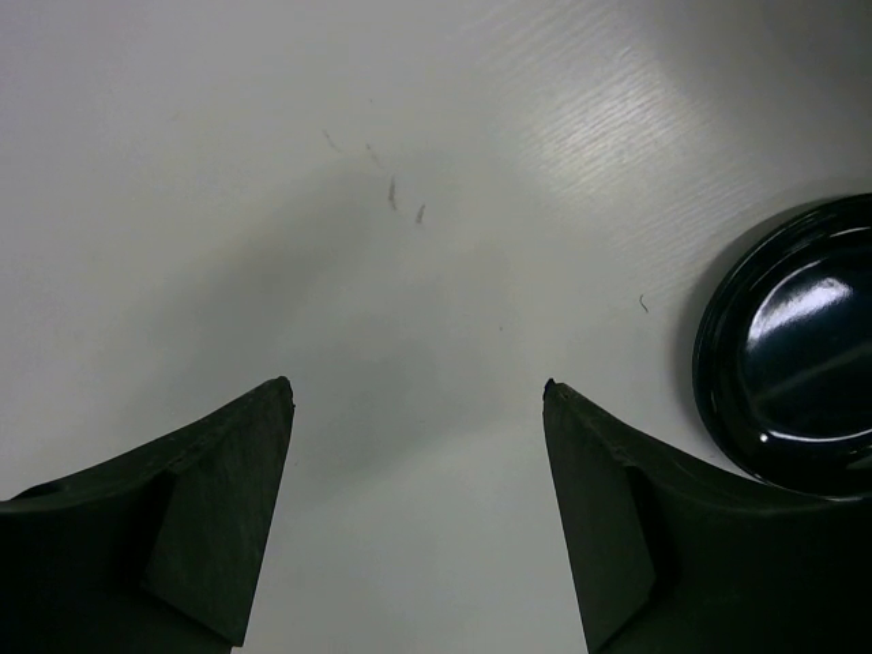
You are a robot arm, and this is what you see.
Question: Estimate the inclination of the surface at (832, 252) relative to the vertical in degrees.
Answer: Around 70°.

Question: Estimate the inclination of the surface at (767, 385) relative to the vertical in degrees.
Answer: Around 85°.

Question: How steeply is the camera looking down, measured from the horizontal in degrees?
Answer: Around 73°.

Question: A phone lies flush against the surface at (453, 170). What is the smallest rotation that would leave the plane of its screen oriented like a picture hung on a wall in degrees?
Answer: Around 90°.

